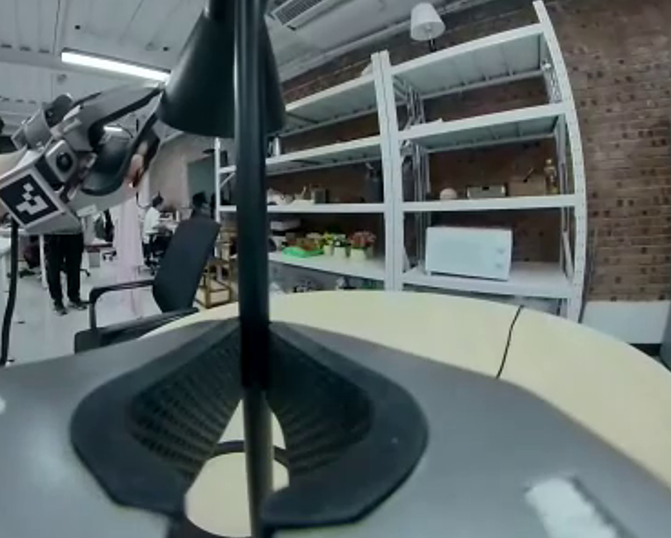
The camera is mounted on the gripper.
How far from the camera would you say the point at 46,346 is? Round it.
Approx. 1.5 m.
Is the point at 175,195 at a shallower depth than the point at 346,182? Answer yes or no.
No.
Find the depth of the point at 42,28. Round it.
Approx. 0.9 m.
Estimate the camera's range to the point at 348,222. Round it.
Approx. 2.5 m.
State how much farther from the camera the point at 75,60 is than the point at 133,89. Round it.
Approx. 1.1 m.
